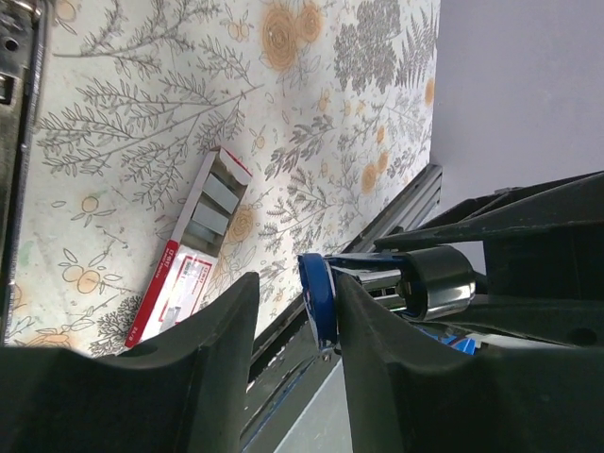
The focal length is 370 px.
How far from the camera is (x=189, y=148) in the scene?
0.228m

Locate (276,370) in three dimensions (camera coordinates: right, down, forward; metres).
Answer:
(-0.028, 0.142, 0.375)

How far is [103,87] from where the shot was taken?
17.8 centimetres

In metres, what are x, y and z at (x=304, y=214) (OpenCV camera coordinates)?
(0.000, -0.016, 0.354)

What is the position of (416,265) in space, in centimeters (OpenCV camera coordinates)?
(4.2, 1.3, 13.8)

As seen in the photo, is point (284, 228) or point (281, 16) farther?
point (284, 228)

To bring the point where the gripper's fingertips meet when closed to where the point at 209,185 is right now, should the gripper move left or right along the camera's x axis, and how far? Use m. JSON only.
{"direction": "left", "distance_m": 0.057}

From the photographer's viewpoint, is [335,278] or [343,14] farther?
[343,14]

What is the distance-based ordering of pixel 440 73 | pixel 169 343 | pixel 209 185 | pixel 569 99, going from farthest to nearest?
pixel 440 73, pixel 569 99, pixel 209 185, pixel 169 343

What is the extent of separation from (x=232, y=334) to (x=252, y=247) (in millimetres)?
211

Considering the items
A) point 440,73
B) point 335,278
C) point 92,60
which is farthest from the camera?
point 440,73

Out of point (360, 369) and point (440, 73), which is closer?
point (360, 369)

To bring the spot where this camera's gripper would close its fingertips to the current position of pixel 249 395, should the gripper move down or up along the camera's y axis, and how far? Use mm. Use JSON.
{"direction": "down", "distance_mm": 137}

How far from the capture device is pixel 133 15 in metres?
0.182

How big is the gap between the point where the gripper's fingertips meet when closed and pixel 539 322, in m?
0.103

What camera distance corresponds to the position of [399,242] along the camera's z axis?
167 mm

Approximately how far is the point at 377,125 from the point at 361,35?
106 mm

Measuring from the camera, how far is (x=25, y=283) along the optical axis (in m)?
0.170

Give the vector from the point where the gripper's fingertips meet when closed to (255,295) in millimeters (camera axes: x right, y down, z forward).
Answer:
(-14, 5, -17)

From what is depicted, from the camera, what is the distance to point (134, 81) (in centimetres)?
19.0

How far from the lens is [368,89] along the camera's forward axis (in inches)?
15.80

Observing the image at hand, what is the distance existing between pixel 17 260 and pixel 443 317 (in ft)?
0.635

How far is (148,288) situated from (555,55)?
0.623 metres

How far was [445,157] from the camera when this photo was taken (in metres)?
0.697

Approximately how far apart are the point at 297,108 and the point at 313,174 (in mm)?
66

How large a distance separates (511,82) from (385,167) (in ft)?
0.913

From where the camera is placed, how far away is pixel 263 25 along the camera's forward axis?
0.838 ft
